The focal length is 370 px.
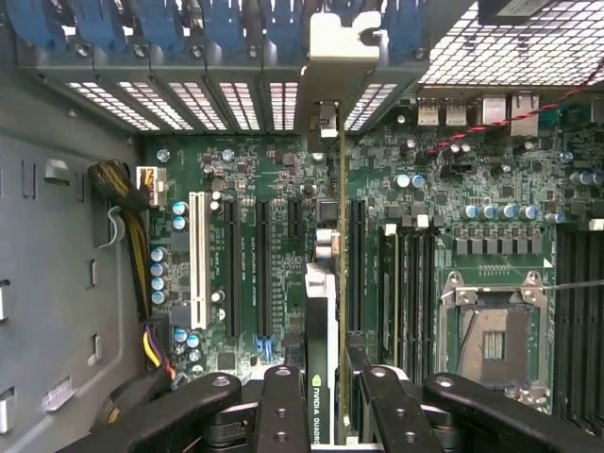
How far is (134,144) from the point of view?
234 millimetres

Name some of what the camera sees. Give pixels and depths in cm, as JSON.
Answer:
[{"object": "gpu", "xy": [321, 341], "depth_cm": 13.5}]

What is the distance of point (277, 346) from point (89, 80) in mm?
185

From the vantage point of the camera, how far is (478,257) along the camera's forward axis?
9.92 inches

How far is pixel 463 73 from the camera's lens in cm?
19.3

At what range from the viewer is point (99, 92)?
0.157m

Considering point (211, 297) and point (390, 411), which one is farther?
point (211, 297)

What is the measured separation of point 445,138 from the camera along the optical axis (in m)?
0.248

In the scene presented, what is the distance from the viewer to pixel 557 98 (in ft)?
0.746

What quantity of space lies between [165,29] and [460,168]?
7.46 inches

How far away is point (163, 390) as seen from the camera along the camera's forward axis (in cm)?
19.3

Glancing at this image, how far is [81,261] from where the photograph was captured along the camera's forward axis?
0.177 metres

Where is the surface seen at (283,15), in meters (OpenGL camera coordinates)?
(-0.006, 0.070, -0.119)

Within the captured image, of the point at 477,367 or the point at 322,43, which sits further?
the point at 477,367

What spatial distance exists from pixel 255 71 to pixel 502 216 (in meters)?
0.194

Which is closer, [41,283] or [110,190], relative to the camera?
[41,283]

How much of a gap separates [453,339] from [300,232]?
12.8 cm

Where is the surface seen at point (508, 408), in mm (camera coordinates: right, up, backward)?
(49, -42, -87)
